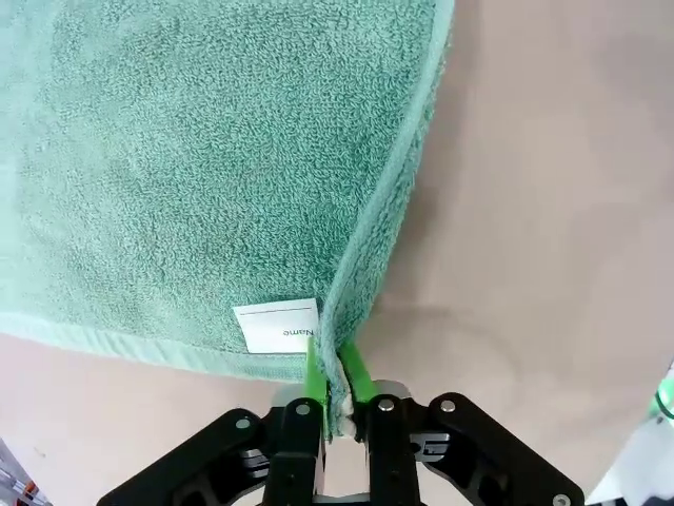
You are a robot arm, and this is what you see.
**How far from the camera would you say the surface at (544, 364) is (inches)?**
I'd say 5.8 inches.

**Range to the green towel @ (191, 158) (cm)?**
13.3 centimetres.

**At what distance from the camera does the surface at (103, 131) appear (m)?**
I'd estimate 0.132 metres.

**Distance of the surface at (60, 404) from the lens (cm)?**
Depth: 21.8 centimetres.

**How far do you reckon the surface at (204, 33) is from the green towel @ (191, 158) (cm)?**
Just about 4.7 centimetres.

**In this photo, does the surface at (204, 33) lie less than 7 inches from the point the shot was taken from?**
yes

